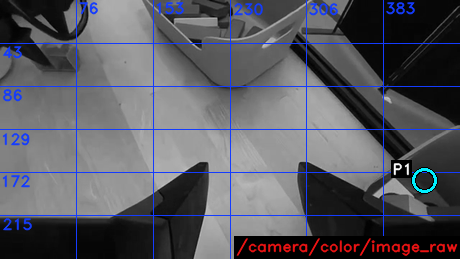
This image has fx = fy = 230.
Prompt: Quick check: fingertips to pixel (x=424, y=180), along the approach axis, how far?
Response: 14.7 cm

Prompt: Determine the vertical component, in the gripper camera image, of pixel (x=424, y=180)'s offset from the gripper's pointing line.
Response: 9.9 cm down

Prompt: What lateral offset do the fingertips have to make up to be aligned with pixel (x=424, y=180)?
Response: 22.3 cm right

